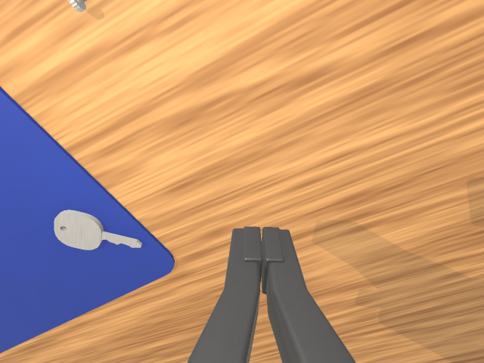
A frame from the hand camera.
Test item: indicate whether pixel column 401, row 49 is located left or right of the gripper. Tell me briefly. Confirmed: right.
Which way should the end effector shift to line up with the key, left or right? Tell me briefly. I'd say left.
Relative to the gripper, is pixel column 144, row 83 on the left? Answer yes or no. yes
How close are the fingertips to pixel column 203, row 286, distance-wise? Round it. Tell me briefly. About 10 cm straight-line.
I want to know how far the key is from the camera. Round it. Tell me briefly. The depth is 17 cm.
